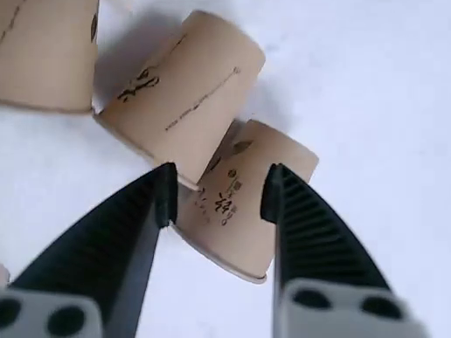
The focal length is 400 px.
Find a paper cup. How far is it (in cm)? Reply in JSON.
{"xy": [253, 198], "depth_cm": 23.1}
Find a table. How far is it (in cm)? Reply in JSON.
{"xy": [371, 24], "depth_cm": 29.5}
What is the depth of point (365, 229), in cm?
34.3
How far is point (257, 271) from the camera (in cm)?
23.0
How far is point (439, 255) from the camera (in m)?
0.374
